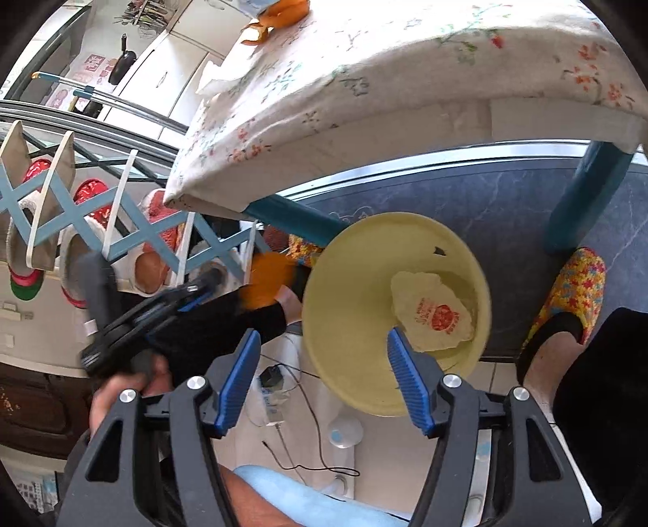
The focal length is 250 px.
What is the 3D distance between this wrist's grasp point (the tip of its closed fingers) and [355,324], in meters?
0.253

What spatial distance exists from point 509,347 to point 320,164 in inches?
17.10

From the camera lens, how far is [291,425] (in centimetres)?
60.5

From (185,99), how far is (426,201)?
1.339m

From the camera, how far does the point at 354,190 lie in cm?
61.5

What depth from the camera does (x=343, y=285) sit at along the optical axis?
0.349 m

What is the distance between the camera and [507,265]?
1.193ft

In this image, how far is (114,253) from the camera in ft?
1.053

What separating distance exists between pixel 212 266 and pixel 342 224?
0.996 feet

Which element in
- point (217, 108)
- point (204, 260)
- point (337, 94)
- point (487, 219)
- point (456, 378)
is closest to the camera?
point (456, 378)

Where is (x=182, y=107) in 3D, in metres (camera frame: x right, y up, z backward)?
(-0.756, 0.879, -0.958)

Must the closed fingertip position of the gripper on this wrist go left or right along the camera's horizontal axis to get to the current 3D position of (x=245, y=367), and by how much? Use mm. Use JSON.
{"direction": "left", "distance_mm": 34}

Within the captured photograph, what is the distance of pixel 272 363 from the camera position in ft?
2.300

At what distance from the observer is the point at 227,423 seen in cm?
6.6

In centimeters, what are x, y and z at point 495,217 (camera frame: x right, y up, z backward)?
(32.7, 10.2, -38.7)

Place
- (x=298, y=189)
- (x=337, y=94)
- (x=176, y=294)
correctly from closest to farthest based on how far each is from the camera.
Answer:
(x=337, y=94)
(x=176, y=294)
(x=298, y=189)

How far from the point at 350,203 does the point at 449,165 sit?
10.50 inches

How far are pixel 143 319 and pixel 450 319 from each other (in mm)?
395

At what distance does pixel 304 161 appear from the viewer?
15.3 centimetres

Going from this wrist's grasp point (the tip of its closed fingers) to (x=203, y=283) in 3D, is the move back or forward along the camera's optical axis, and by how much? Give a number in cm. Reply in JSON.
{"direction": "forward", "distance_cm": 9.0}

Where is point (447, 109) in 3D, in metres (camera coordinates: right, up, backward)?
(0.057, 0.075, -0.087)

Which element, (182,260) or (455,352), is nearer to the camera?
(455,352)

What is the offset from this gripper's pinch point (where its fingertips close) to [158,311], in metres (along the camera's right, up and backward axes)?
(-0.132, 0.004, -0.035)

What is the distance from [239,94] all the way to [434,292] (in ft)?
1.226

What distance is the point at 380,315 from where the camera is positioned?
41.4cm

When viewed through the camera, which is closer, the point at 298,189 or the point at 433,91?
the point at 433,91
